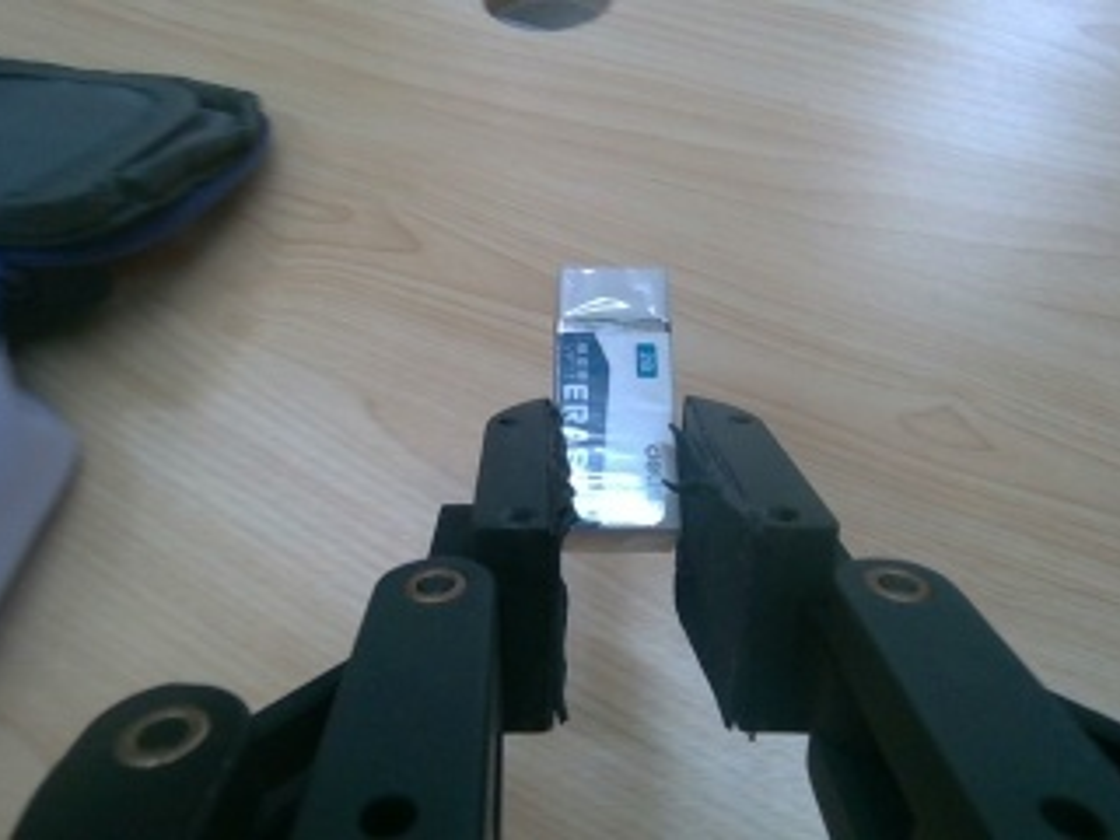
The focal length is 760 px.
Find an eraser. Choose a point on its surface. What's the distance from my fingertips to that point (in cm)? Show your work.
Where the fingertips would meet: pixel (611, 463), depth ≈ 11.2 cm
Eraser: pixel (614, 397), depth ≈ 10.8 cm
Ahead = object depth - fingertip depth = 10.8 - 11.2 = -0.4 cm
Right of the fingertips ≈ 0.0 cm
Down from the fingertips ≈ -1.0 cm
Total distance = √(ahead² + right² + down²) = √((-0.4)² + 0.0² + (-1.0)²) = 1.1 cm
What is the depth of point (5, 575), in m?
0.156
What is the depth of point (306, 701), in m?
0.066
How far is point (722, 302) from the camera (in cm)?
20.2
